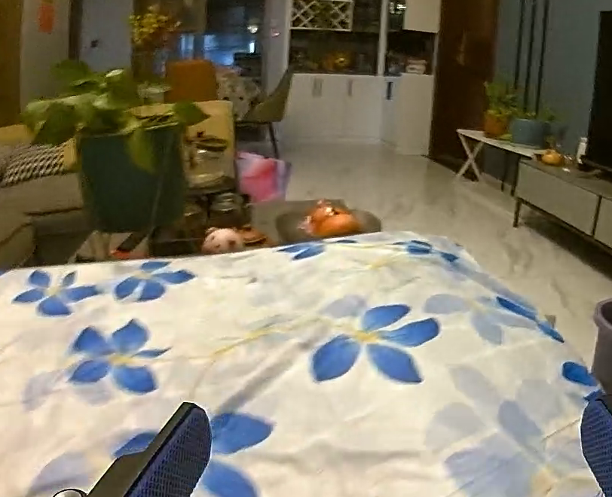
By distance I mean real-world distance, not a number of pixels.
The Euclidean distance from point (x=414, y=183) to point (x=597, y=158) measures 4.9 feet.
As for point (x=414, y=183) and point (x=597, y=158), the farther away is point (x=414, y=183).
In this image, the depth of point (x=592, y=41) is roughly 6.5 feet.
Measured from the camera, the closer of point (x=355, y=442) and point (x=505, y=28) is point (x=355, y=442).
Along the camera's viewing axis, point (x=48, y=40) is 10.8 feet out.
